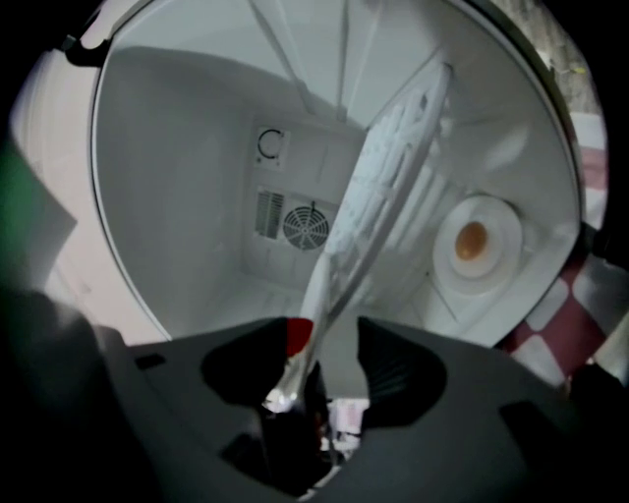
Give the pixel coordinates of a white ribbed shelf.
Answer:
[393,147]

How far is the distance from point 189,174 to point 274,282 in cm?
27.3

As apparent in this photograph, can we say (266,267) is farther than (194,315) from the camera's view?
Yes

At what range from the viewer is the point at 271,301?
30.7 cm

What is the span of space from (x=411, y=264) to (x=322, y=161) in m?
0.258

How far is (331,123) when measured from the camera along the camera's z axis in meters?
0.167

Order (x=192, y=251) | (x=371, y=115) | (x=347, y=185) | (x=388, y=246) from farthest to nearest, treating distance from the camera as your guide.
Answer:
(x=388, y=246) → (x=347, y=185) → (x=192, y=251) → (x=371, y=115)

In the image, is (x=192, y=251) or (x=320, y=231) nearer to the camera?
(x=192, y=251)

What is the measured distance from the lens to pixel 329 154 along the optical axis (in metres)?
0.198

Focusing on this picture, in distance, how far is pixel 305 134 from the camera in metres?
0.185

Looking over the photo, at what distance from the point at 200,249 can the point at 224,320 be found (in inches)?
5.81

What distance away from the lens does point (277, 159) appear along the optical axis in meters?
0.208

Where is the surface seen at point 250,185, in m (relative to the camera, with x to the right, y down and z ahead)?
(-0.117, -0.107, 0.232)

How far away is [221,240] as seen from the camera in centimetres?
22.8

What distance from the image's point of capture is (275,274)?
0.324 metres

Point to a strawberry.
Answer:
(298,333)

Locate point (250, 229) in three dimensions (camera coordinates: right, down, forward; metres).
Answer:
(-0.133, -0.035, 0.274)

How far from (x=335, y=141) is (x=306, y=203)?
10.5 centimetres

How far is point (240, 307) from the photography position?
26.8cm

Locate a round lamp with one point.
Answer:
[474, 241]
